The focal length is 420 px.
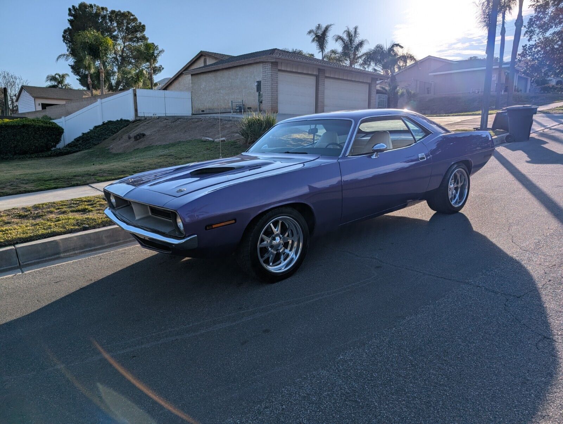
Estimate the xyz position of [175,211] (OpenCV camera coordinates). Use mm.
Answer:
(-831, -1, 3309)

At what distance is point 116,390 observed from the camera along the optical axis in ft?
8.12

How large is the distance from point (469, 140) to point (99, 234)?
204 inches

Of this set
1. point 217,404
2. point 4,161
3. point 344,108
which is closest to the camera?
point 217,404

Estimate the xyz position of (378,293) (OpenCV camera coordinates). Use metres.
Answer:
(0.83, 0.70, 3.62)

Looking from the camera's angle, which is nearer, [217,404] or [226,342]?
[217,404]

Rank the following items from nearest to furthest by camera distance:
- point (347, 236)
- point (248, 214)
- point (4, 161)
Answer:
1. point (248, 214)
2. point (347, 236)
3. point (4, 161)

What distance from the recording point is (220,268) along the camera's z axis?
14.3 ft

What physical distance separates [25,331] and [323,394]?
236 centimetres

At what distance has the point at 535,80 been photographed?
58156mm

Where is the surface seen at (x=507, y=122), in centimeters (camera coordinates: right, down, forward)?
(850, -337, 1582)

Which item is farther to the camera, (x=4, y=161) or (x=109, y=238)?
(x=4, y=161)

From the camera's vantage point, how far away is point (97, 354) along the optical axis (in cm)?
287

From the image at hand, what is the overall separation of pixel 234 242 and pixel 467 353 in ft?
6.29

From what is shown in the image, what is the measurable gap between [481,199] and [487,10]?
3402 cm

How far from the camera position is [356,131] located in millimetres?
4660

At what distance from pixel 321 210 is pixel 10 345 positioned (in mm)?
2762

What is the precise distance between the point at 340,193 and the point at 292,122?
1.53 m

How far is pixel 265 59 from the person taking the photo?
2017cm

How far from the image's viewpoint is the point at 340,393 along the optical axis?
2365mm

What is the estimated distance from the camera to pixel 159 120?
2166cm

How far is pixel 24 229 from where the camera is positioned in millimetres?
5266
